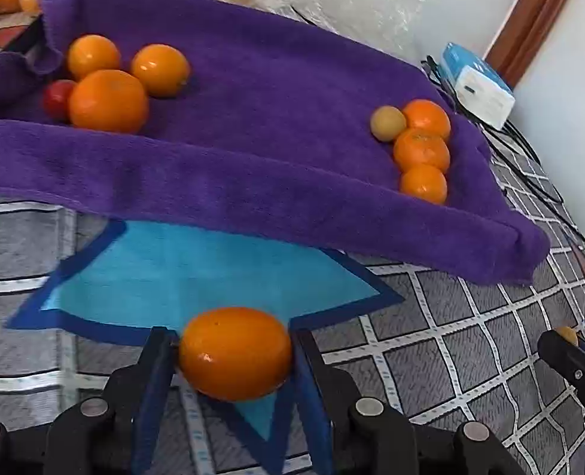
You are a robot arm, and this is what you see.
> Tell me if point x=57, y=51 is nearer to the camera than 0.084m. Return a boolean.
false
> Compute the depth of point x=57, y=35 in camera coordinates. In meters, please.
around 0.17m
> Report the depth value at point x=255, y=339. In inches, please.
around 4in
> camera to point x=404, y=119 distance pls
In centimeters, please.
around 25cm
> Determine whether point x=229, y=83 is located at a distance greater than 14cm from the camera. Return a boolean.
true
